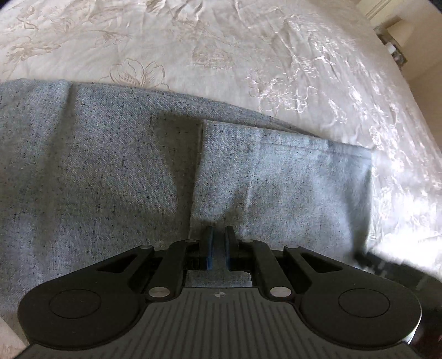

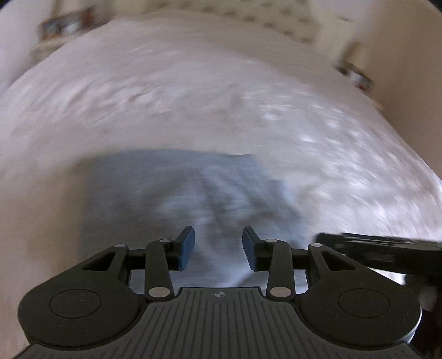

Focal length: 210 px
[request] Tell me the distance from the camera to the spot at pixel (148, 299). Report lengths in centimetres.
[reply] 5.7 centimetres.
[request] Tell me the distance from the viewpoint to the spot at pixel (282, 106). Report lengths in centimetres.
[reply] 49.7 centimetres.
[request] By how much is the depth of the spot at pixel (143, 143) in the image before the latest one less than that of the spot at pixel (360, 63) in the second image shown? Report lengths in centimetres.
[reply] 95.5 centimetres.
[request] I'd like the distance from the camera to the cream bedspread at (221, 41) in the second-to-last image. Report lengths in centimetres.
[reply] 21.0 centimetres.
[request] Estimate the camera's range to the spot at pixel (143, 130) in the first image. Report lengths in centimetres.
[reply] 14.3 centimetres.
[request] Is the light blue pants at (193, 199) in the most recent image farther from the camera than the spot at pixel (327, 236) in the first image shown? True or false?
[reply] True.
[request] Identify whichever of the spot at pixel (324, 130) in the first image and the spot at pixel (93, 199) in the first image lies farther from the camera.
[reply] The spot at pixel (324, 130) in the first image.
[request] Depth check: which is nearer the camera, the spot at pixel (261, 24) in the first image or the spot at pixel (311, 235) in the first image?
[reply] The spot at pixel (311, 235) in the first image.
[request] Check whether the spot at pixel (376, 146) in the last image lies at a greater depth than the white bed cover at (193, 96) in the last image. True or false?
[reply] True.
